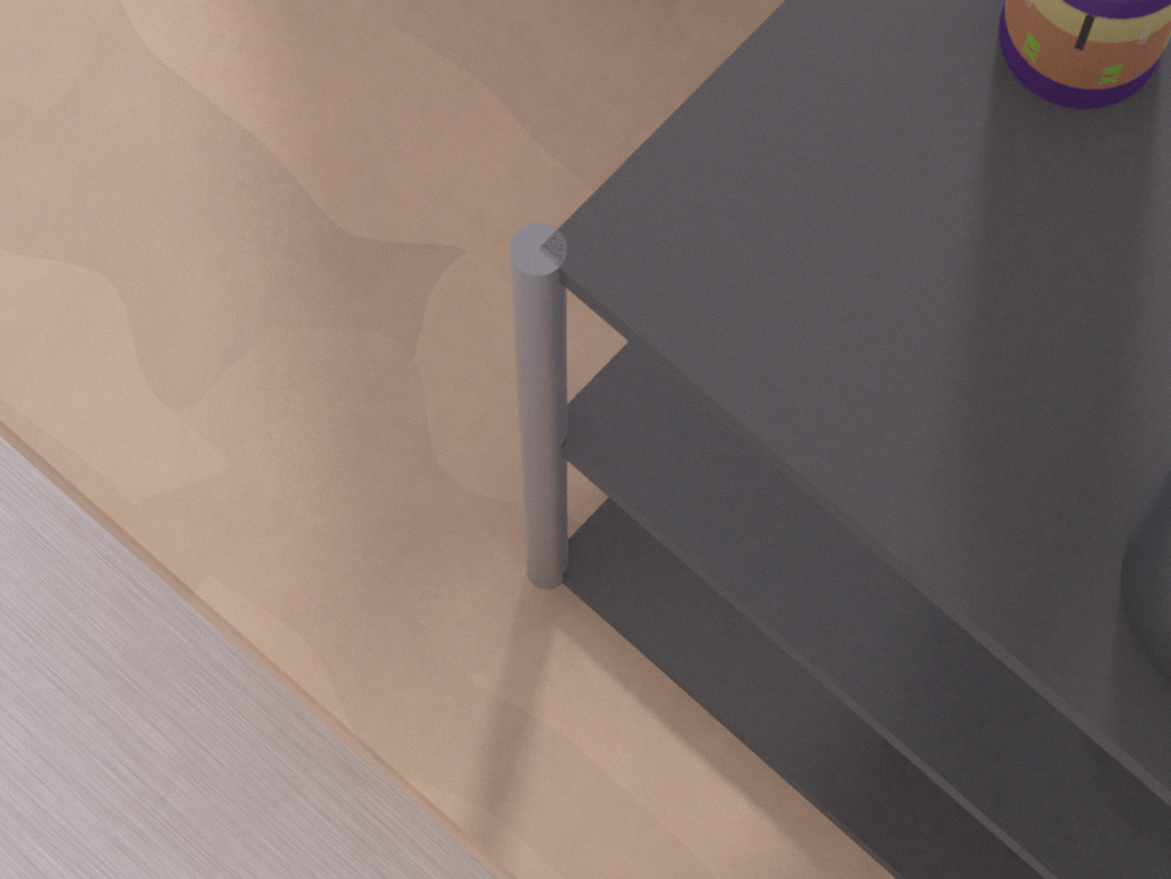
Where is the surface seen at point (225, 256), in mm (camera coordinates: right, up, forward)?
(-157, 80, 1288)

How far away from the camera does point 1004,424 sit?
887mm

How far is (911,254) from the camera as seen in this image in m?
0.904

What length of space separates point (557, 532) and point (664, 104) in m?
0.240

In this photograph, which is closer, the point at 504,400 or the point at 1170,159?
the point at 1170,159

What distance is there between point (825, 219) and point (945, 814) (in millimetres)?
372

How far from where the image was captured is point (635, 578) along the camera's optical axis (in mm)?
1230

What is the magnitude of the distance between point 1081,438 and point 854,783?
0.349 metres

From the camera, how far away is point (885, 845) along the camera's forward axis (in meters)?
1.195

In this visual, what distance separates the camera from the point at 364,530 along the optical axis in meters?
1.249

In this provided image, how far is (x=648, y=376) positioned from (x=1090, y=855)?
0.231 meters

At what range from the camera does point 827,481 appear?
0.881 m

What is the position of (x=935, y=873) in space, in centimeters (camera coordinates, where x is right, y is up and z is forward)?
(14.1, -17.5, 119.1)

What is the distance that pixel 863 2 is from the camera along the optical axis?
3.056ft

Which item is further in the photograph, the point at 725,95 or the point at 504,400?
the point at 504,400

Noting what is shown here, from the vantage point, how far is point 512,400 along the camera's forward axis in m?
1.267

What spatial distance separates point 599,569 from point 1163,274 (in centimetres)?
38.4

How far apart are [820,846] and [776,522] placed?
20.4 cm

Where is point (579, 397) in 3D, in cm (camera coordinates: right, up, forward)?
(-0.2, 1.5, 107.2)

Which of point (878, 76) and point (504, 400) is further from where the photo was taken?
point (504, 400)

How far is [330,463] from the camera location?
125.8 centimetres
